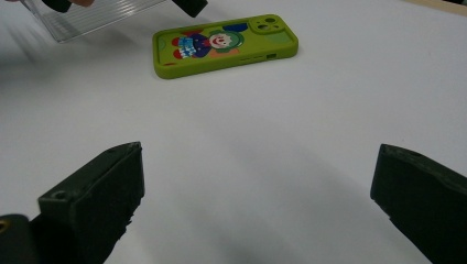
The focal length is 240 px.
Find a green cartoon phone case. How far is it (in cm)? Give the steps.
Pixel: (199, 48)
Endpoints: (153, 56), (294, 33)
Size in the image = sqrt((294 - 153)^2 + (56 - 33)^2) = 143 px
Actual size: about 15.0 cm
Depth = focal length * actual size / size in the image = 240 * 15.0 / 143 = 25.2 cm
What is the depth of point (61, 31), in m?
0.308
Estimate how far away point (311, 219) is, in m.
0.146
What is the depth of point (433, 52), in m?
0.246
